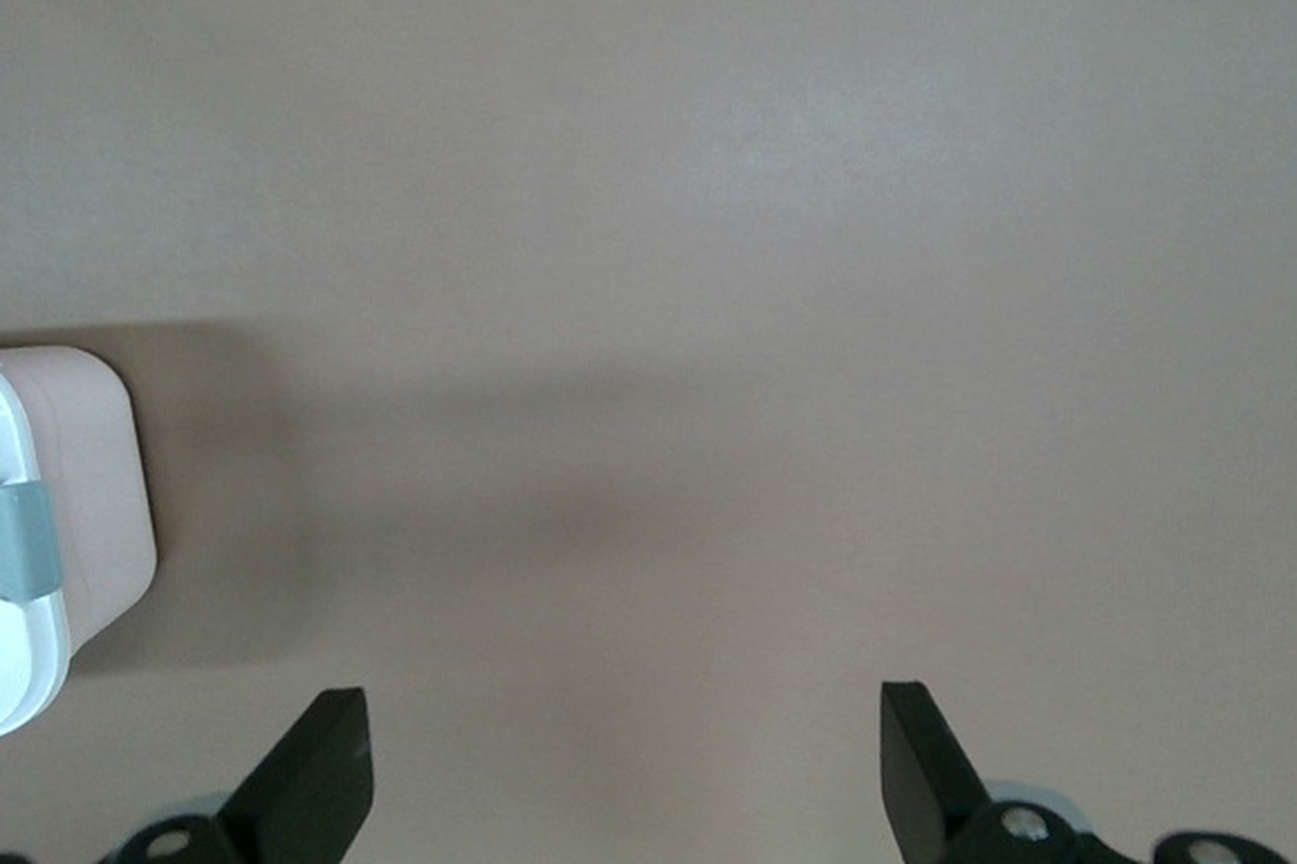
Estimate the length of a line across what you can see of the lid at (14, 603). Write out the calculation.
Real size ≈ 19.2 cm
Edges: (14, 393), (14, 728)
Apparent size = 728 − 393 = 335 px
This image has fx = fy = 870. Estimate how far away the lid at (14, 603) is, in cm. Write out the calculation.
Depth = focal length × real size ÷ apparent size = 870 × 19.2 ÷ 335 = 49.9 cm
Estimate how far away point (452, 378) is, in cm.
60.7
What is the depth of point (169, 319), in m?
0.602
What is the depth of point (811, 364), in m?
0.601
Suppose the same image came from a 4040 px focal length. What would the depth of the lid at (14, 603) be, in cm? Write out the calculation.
Depth = focal length × real size ÷ apparent size = 4040 × 19.2 ÷ 335 = 231.5 cm
